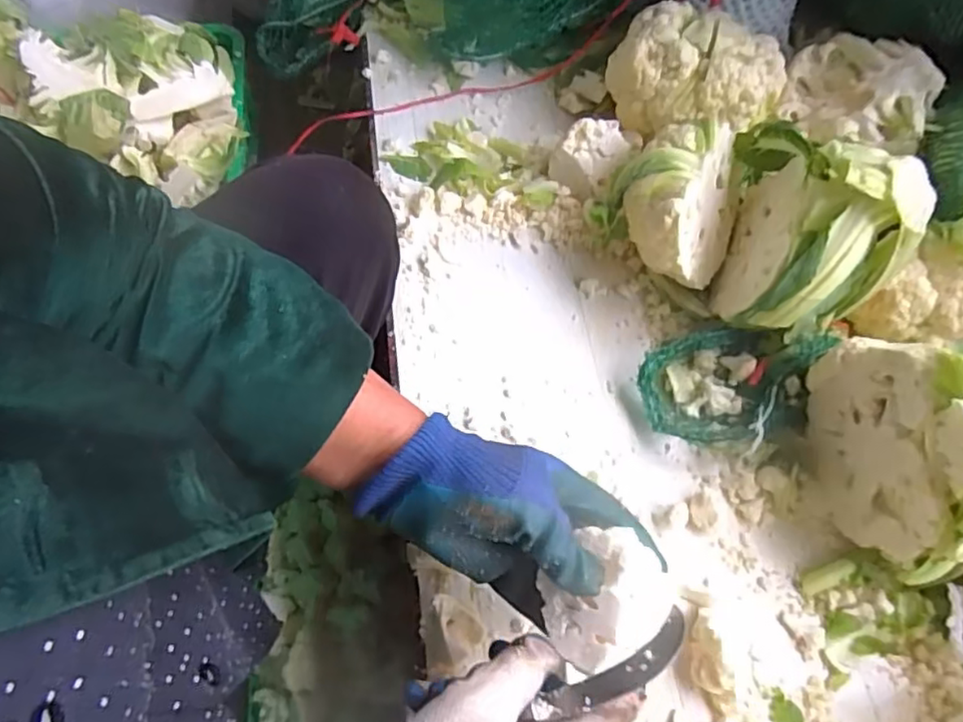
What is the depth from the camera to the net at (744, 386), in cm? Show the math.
Edge pixels: (645, 416), (841, 338)
Real size across the view ≈ 16.8 cm
Apparent size = √((841 − 645)² + (416 − 338)²) = 211 px
Focal length ≈ 640 px
Depth = focal length × real size / apparent size = 640 × 16.8 / 211 = 51.0 cm
